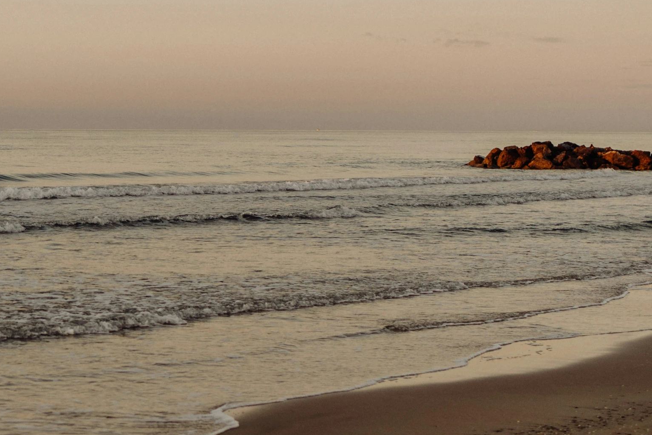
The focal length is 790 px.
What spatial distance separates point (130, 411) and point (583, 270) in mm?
10640

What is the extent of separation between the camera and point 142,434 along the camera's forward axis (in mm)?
5848

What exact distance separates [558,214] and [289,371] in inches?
786

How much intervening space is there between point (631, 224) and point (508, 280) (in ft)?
36.3

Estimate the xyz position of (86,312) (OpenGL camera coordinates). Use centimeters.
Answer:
(-306, -122, -1030)

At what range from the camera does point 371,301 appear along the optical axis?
38.1 feet

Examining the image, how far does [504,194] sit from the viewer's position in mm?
33824

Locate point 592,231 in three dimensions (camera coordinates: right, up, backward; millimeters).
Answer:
(7324, -391, -21322)

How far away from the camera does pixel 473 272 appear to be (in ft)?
46.7

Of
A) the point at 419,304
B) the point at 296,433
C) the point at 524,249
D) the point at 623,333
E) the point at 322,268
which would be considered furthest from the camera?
the point at 524,249

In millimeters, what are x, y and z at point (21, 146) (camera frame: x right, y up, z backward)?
(-28169, 6581, -75174)

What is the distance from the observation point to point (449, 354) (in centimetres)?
856

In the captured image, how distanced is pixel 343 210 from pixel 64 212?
849 centimetres

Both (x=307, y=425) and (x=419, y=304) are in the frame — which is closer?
(x=307, y=425)

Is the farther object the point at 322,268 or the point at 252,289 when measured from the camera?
the point at 322,268

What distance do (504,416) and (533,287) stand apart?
699cm

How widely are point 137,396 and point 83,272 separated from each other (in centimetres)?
720

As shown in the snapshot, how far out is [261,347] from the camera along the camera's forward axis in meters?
8.75

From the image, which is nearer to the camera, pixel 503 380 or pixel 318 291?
pixel 503 380

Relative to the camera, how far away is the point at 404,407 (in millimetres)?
6597

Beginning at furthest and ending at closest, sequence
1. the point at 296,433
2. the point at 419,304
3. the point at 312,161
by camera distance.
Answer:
the point at 312,161, the point at 419,304, the point at 296,433

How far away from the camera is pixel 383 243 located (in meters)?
18.3

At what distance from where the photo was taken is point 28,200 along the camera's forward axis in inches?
1127
